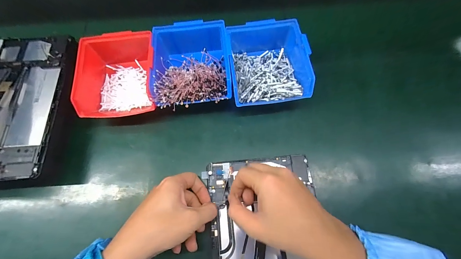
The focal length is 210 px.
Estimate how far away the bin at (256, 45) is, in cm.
34.7
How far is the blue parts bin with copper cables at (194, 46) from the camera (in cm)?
34.7
